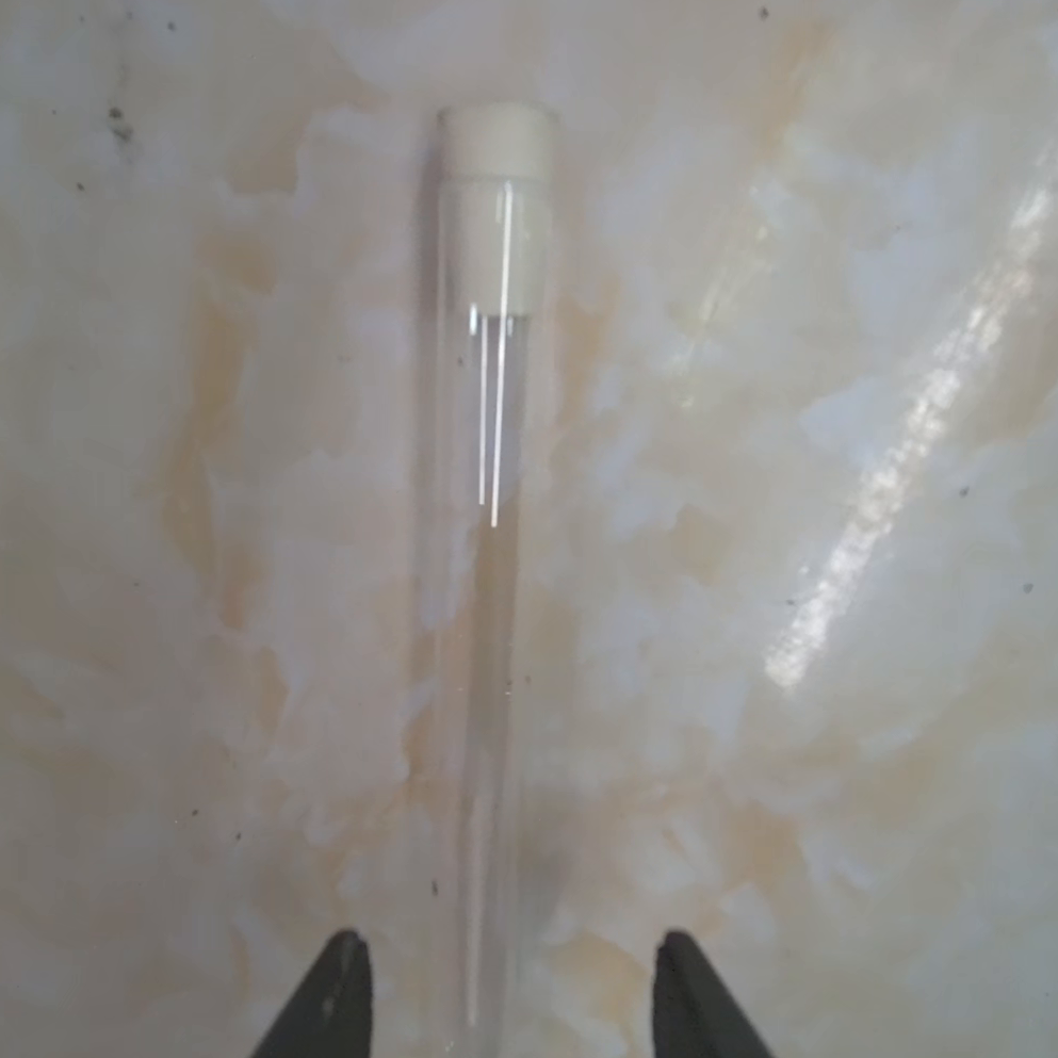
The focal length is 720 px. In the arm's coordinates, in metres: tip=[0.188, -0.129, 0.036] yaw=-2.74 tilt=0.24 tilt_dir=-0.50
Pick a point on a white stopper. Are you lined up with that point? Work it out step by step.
White stopper: pixel (498, 215)
Spot straight below the gripper: (526, 820)
Offset right in the picture ≈ -0.004 m
Offset up in the picture ≈ 0.091 m
Picture right, in the arm's axes = (cos(yaw), sin(yaw)) = (cos(-2.74), sin(-2.74)) = (-0.920, -0.391)
Picture up, in the arm's axes = (-sin(yaw), cos(yaw)) = (0.391, -0.920)
Move = offset right * picture right + offset up * picture up = -0.004 * (-0.920, -0.391) + 0.091 * (0.391, -0.920) = (0.039, -0.082) m
Target = tip + move = (0.188, -0.129) + (0.039, -0.082) = (0.227, -0.211) m
Distance to move = sqrt(0.039^2 + (-0.082)^2) = 0.091 m
Lined up (within 0.02 m)? 0.091 >= 0.02, so no
